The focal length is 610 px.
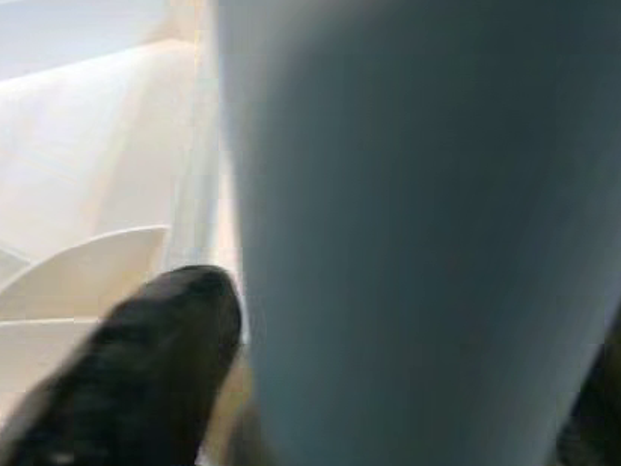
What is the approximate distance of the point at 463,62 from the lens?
0.06 meters

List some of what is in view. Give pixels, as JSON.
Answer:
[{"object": "leg", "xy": [483, 207]}]

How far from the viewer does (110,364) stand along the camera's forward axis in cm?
6.7

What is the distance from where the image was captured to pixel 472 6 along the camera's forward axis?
61 mm

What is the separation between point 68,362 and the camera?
6.9cm
